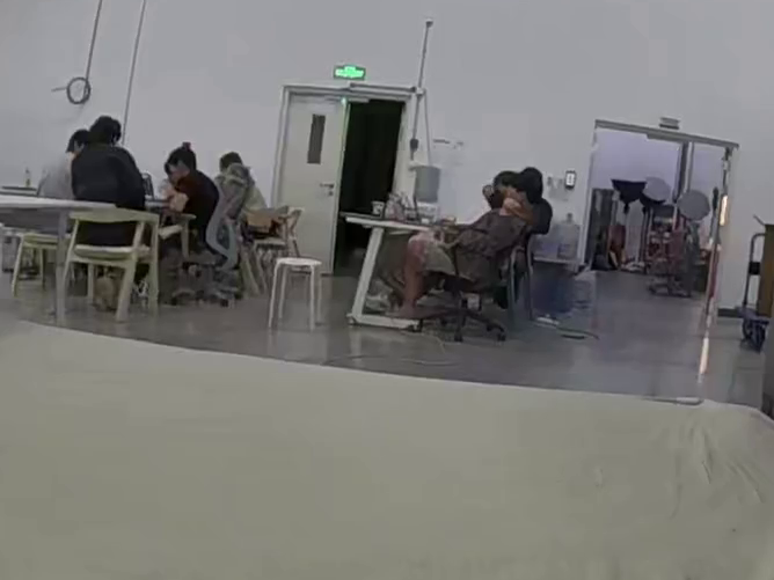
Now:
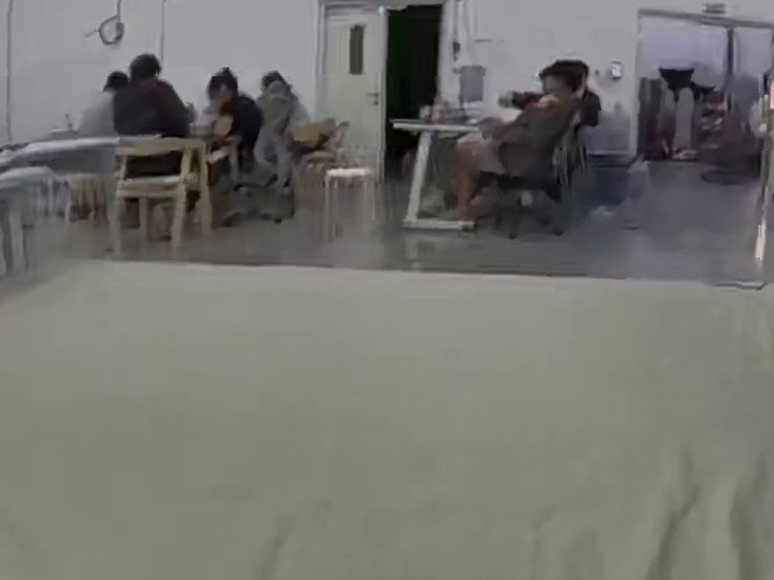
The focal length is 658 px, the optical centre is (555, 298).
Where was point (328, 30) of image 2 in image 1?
[290, 116]
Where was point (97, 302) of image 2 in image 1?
[38, 367]
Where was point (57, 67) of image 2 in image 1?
[21, 120]
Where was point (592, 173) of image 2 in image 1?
[540, 280]
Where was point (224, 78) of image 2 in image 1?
[183, 153]
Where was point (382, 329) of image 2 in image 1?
[319, 425]
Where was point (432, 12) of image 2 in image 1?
[394, 108]
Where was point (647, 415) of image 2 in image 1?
[577, 527]
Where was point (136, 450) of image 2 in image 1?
[65, 523]
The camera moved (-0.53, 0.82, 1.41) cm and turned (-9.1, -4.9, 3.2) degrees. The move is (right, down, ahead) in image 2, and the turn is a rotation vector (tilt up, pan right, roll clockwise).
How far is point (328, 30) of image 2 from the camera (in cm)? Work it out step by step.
In image 1: (290, 116)
Lens distortion: too large to triangulate
Depth by eye ≈ 661.8 cm
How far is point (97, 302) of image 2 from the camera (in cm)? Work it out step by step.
In image 1: (38, 367)
Lens distortion: too large to triangulate
Depth by eye ≈ 109.6 cm
